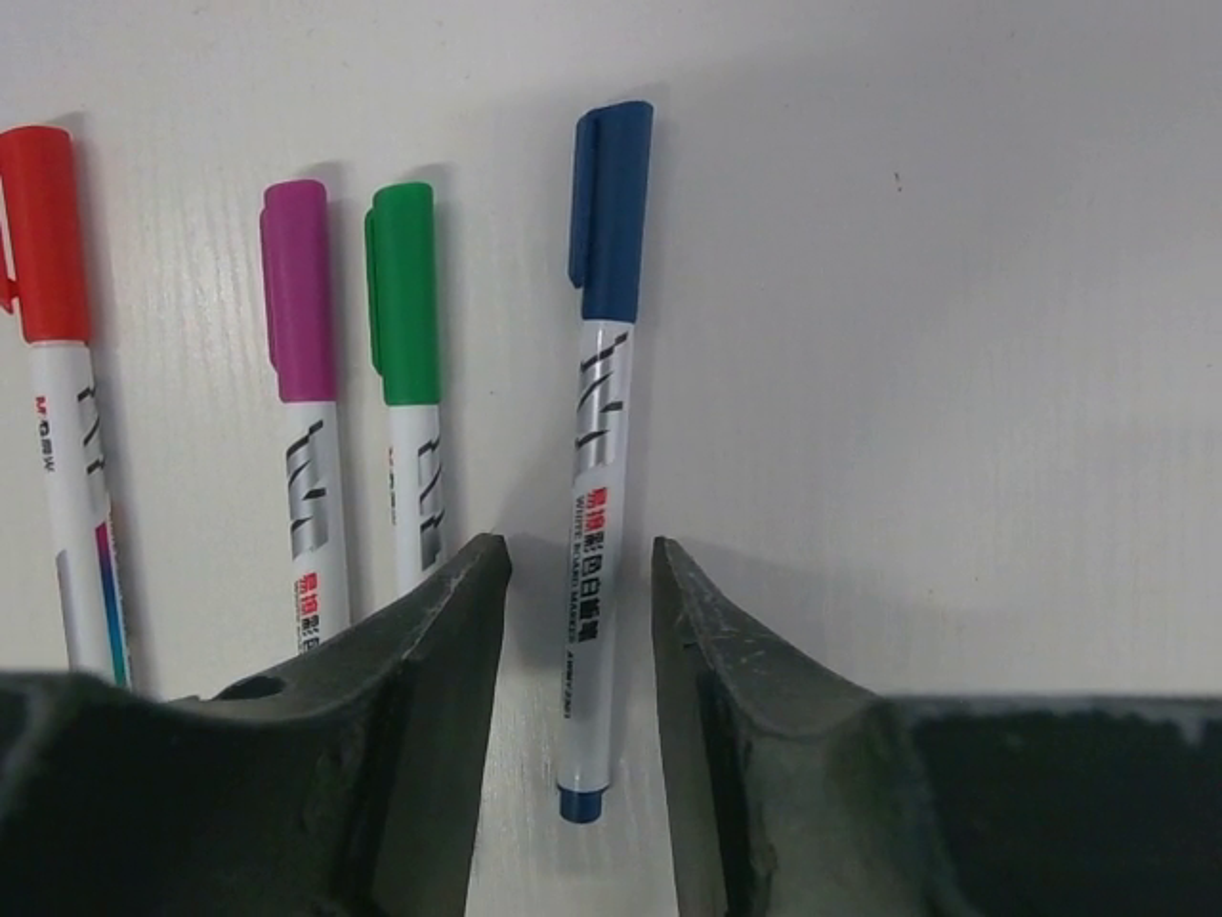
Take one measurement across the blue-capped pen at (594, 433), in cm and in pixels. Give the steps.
Actual size ≈ 14.2 cm
Opposite edges: (570, 820), (615, 103)
Size in pixels = √((615 - 570)² + (820 - 103)²) = 718 px
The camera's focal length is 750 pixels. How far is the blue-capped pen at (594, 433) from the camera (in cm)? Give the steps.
Depth = focal length × actual size / size in pixels = 750 × 14.2 / 718 = 14.8 cm
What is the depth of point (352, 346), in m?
0.15
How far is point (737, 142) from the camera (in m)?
0.15
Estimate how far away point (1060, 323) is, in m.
0.15
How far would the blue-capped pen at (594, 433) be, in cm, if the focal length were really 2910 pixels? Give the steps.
Depth = focal length × actual size / size in pixels = 2910 × 14.2 / 718 = 57.6 cm
